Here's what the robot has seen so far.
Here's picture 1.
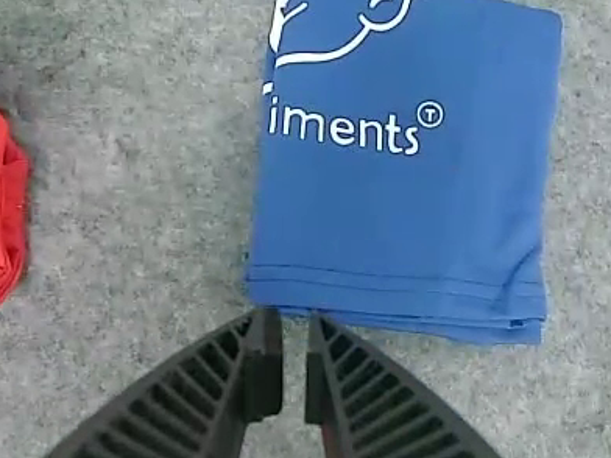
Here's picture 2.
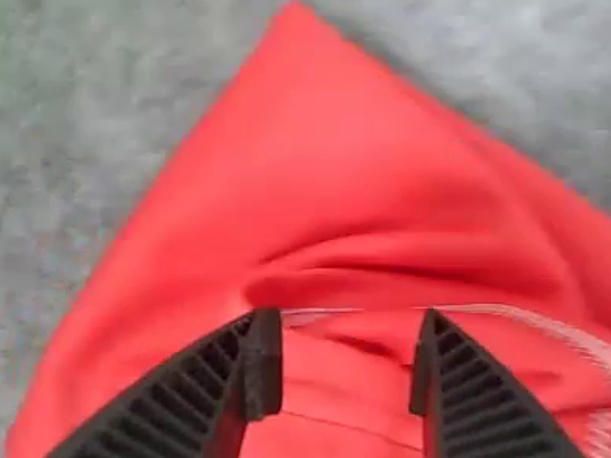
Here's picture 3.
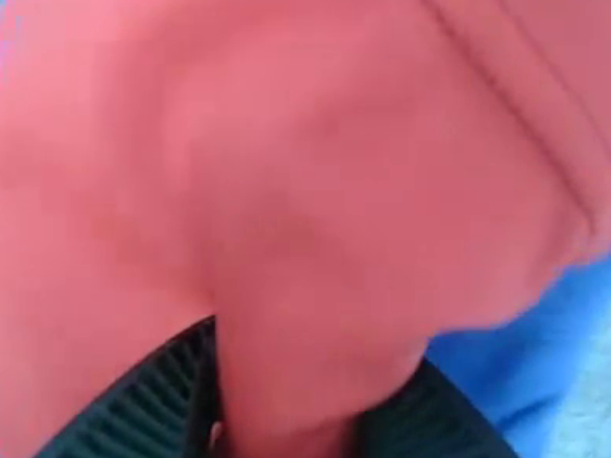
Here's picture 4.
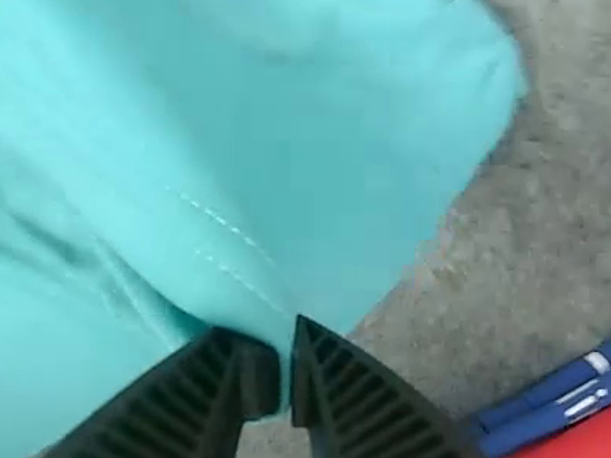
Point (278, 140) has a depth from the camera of 23.7 centimetres.
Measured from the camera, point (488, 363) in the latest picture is 28.7 centimetres away.
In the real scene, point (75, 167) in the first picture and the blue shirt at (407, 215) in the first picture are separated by 15.2 centimetres, point to point.
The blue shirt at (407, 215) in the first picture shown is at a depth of 32.0 centimetres.
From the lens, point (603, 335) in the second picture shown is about 17.5 centimetres away.
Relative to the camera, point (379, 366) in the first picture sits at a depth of 11.6 centimetres.
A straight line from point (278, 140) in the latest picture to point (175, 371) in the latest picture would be 13.7 centimetres long.
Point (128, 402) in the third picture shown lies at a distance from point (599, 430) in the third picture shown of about 15.4 centimetres.
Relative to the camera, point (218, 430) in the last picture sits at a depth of 10.3 centimetres.
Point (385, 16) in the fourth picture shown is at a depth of 23.4 centimetres.
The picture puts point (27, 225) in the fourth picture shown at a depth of 23.4 centimetres.
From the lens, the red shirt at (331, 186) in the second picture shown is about 16.9 centimetres away.
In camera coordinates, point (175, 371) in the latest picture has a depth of 11.0 centimetres.
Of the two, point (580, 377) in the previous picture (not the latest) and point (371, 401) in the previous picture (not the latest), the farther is point (580, 377) in the previous picture (not the latest).
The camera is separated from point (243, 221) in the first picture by 33.0 centimetres.
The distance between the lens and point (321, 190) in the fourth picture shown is 24.2 centimetres.
